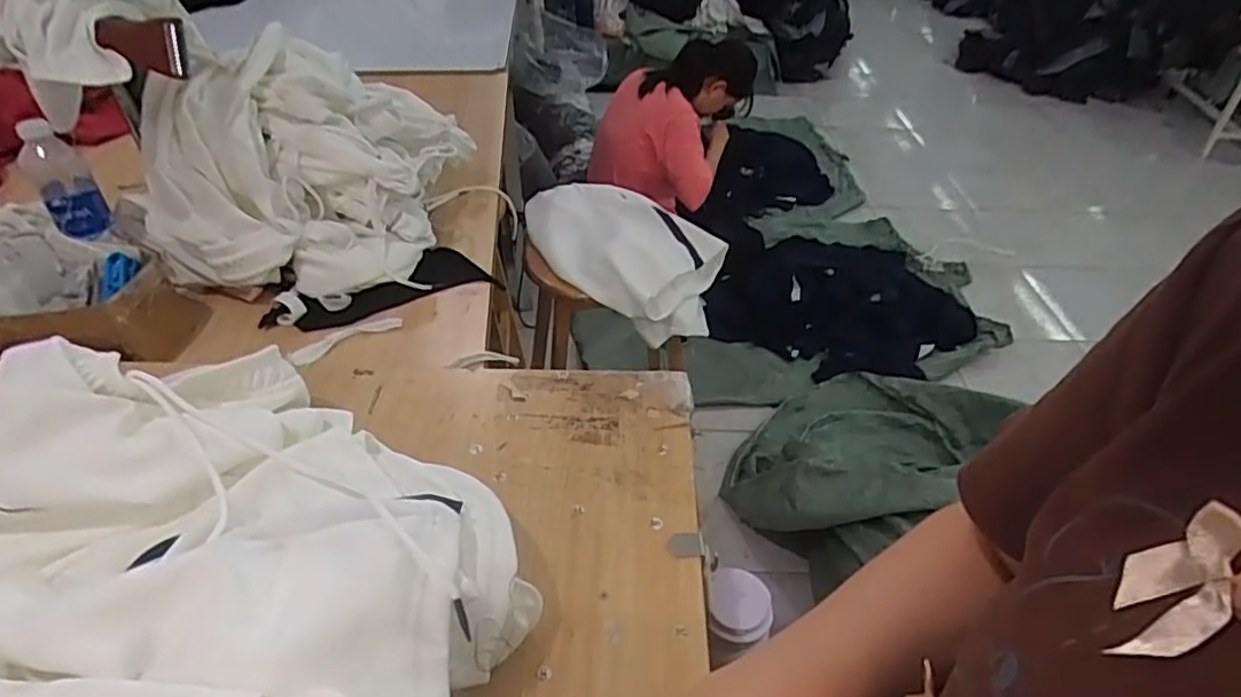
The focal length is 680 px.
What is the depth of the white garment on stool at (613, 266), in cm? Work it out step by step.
Opposite edges: (524, 208), (704, 312)
Real size parallel to the image plane ≈ 36.7 cm
Apparent size = √((704 − 524)² + (312 − 208)²) = 208 px
Distance from the camera = focal length × real size ÷ apparent size = 680 × 36.7 ÷ 208 = 120.0 cm
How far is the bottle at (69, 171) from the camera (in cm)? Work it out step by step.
Opposite edges: (21, 120), (100, 236)
Real size parallel to the image plane ≈ 16.6 cm
Apparent size = √((100 − 21)² + (236 − 120)²) = 140 px
Distance from the camera = focal length × real size ÷ apparent size = 680 × 16.6 ÷ 140 = 80.6 cm
